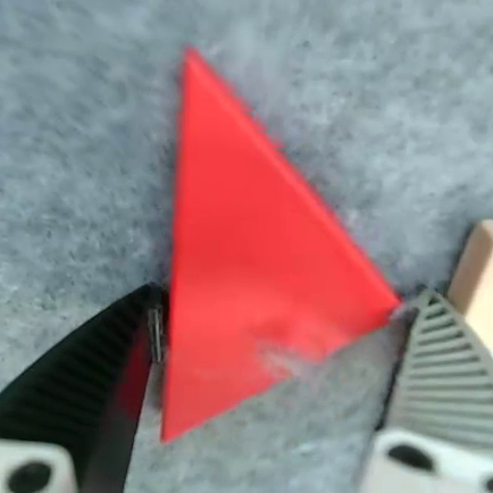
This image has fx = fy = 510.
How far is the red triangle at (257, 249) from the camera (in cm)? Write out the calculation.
True span ≈ 4.5 cm
Edges: (174, 245), (364, 255)
Span in the image = √((364 - 174)² + (255 - 245)²) = 190 px
Distance from the camera = focal length × true span / span in the image = 510 × 4.5 / 190 = 12.1 cm
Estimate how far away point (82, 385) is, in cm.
9.6
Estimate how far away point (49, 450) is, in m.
0.076
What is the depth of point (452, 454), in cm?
7.4
